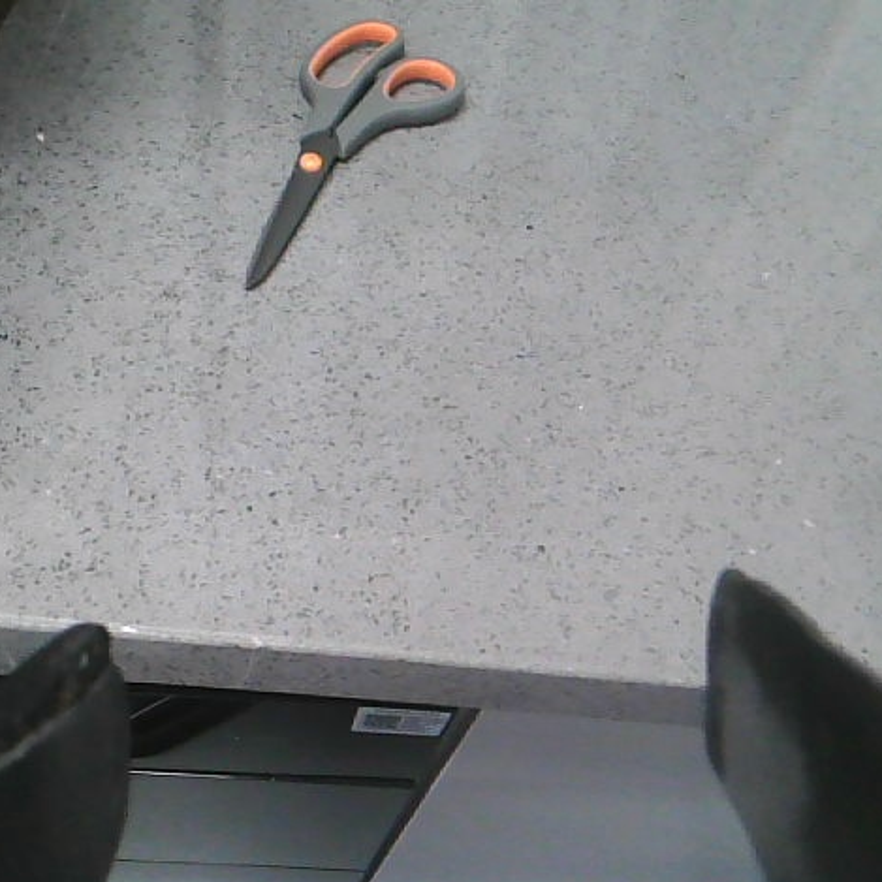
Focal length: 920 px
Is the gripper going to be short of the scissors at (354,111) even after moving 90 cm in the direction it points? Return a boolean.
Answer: False
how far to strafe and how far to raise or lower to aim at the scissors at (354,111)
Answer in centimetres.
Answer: Left: 3.0 cm; up: 5.7 cm
